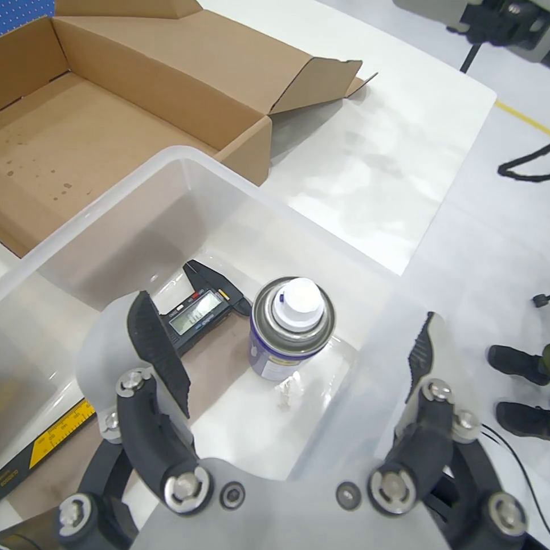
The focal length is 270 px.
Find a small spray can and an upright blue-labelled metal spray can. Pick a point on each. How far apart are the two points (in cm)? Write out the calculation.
Small spray can: pixel (290, 329), depth ≈ 12.6 cm
Upright blue-labelled metal spray can: pixel (280, 353), depth ≈ 13.1 cm
Difference across the image ≈ 1.3 cm
Depth difference = 13.1 - 12.6 = 0.5 cm
Straight-line distance = √(difference across the image² + depth difference²) = √(1.3² + 0.5²) = 1.4 cm
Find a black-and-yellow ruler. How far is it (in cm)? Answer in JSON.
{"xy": [28, 463], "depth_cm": 16.3}
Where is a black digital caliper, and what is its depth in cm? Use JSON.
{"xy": [196, 316], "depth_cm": 21.0}
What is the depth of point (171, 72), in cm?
25.4
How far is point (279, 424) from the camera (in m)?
0.205
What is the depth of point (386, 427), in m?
0.124
